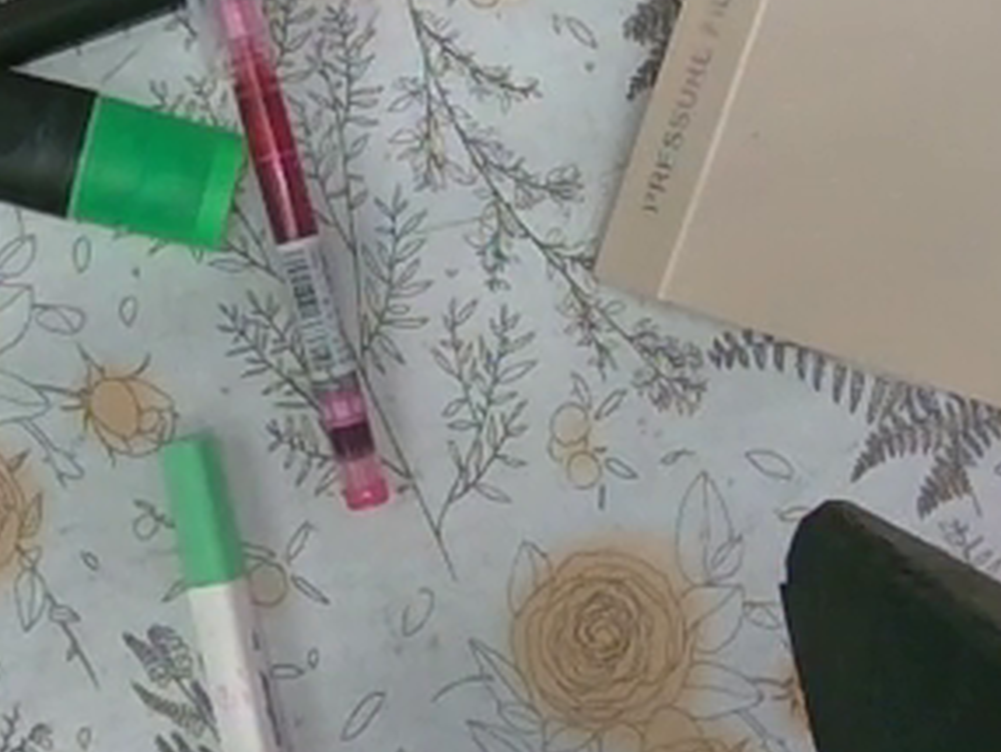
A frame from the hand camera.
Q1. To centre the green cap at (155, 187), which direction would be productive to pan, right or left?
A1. left

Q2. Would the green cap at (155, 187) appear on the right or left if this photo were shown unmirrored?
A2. left

